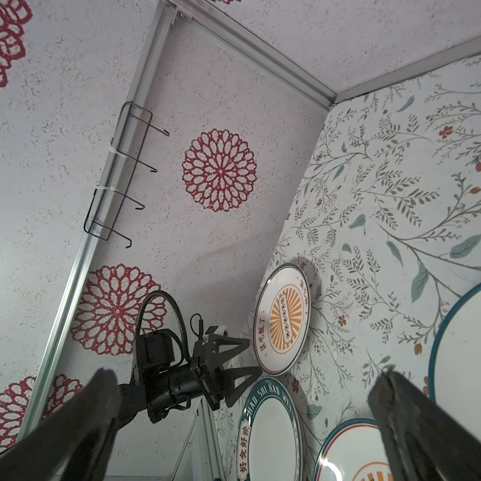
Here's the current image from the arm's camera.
how far from the teal-rimmed plate seen at <269, 443> are the gripper tips right now
Round it. Answer in a sentence.
I estimate 41 cm.

